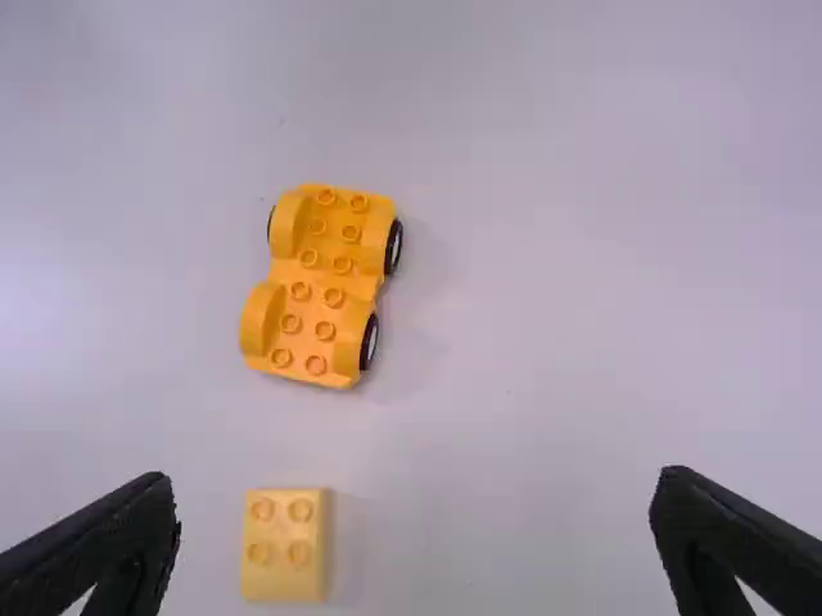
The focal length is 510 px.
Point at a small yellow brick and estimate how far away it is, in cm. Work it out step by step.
Pixel: (287, 546)
Edges: (242, 543), (329, 546)
Apparent size = sqrt((329 - 242)^2 + (546 - 543)^2) = 87 px
Physical size: about 3.6 cm
Distance = focal length * physical size / apparent size = 510 * 3.6 / 87 = 21.1 cm
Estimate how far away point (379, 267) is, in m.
0.229
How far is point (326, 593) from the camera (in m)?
0.216
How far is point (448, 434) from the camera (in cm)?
23.3
